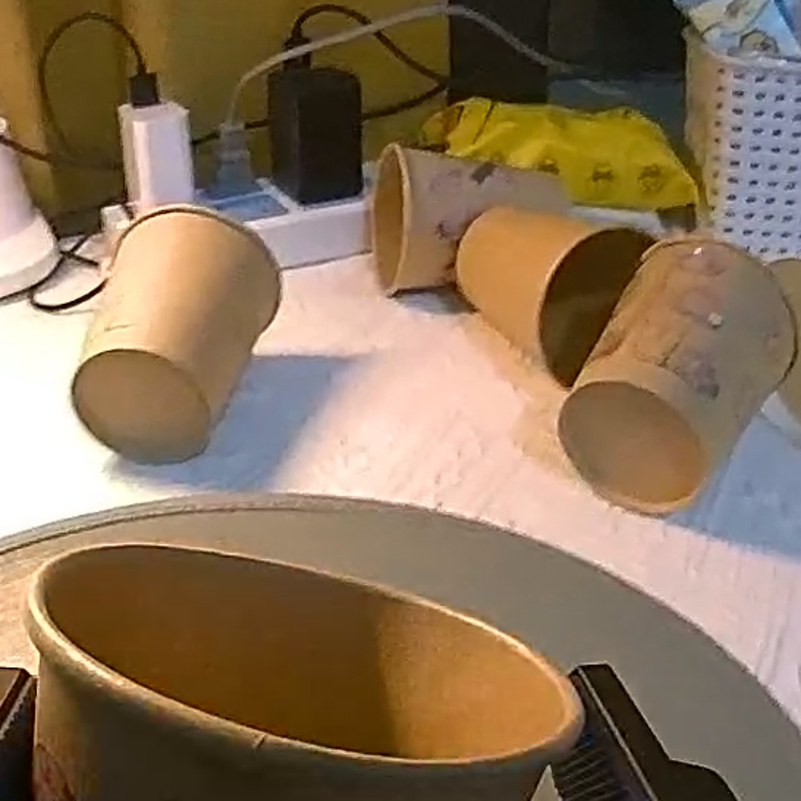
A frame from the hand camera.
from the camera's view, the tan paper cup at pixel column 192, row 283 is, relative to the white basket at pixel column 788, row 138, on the left.
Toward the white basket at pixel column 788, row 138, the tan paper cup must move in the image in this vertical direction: up.
